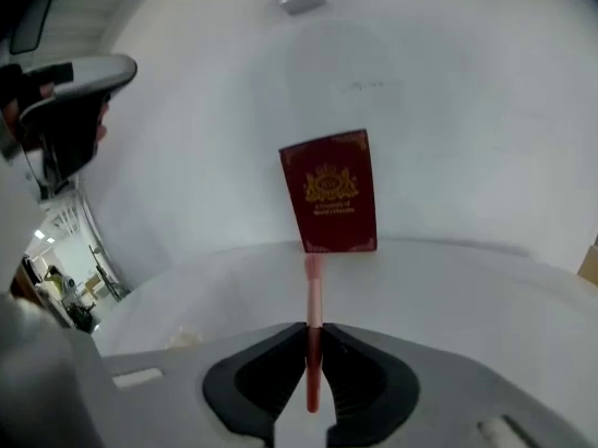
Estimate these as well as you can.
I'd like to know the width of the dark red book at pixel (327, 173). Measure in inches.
5.6 inches.
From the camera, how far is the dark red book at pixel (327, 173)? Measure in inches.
10.1 inches.
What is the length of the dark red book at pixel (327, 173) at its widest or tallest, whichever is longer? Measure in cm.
20.3 centimetres.
